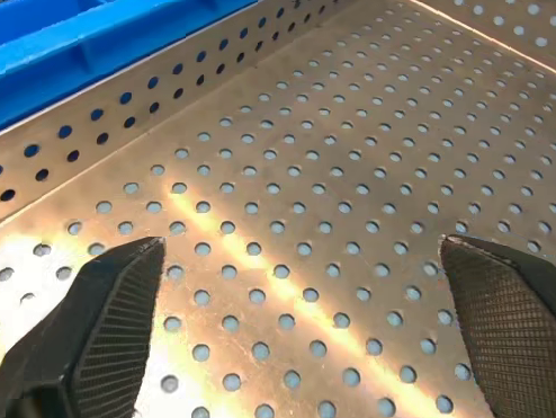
**Question:** Which sits further from the lens, pixel (535, 236) or pixel (275, 330)?
1: pixel (535, 236) 2: pixel (275, 330)
**Answer:** 1

**Question:** Looking at this photo, what's the depth of pixel (547, 158)?
1: 0.534 m 2: 0.377 m 3: 0.267 m 4: 0.756 m
**Answer:** 3

**Question:** Which sits in front relative to the camera, pixel (319, 349) or pixel (271, 11)?
1: pixel (271, 11) 2: pixel (319, 349)
**Answer:** 2

**Question:** What's the range from the camera to pixel (186, 359)?
1: 0.166 m 2: 0.276 m
**Answer:** 1

**Question:** What depth would a depth sensor at the camera report for pixel (272, 147)?
1: 0.234 m 2: 1.077 m 3: 0.109 m 4: 0.502 m
**Answer:** 1

**Question:** Between pixel (186, 359) and pixel (272, 147), how far is it?
1: 0.248 m 2: 0.117 m 3: 0.055 m 4: 0.526 m
**Answer:** 2

**Question:** what's the real distance pixel (547, 158) to pixel (535, 236)
1: 0.031 m 2: 0.064 m
**Answer:** 2

